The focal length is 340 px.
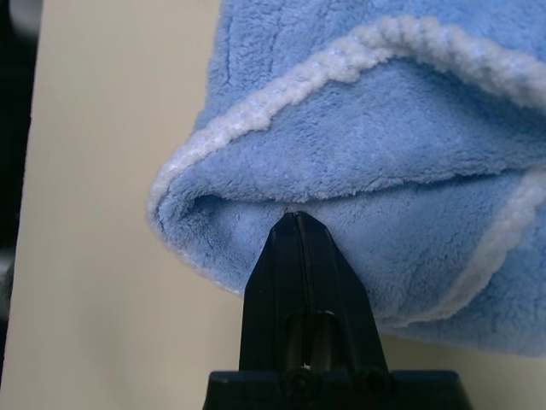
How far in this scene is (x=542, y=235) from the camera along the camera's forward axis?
95 mm

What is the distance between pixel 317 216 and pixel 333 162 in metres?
0.021

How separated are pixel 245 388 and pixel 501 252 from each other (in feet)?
0.275

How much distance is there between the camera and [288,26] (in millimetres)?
110

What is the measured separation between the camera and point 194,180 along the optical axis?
0.117 metres

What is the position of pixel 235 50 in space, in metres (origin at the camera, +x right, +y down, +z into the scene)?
(-0.011, -0.054, 0.117)

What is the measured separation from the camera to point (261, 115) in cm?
10.9

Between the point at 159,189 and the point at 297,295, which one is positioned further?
the point at 159,189

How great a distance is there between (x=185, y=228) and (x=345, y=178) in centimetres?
6.3

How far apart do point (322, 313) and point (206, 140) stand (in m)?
0.069

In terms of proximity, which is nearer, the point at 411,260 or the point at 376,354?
the point at 376,354

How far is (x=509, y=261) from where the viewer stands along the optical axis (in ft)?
0.326

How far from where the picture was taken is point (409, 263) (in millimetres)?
105

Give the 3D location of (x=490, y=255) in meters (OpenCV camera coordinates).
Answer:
(0.066, 0.015, 0.098)

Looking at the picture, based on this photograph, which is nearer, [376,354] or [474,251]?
[376,354]

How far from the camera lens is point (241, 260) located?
13.2 centimetres

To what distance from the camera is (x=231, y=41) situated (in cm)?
11.8

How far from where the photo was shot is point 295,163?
0.109m

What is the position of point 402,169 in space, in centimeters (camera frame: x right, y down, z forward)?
(3.9, -1.0, 9.8)
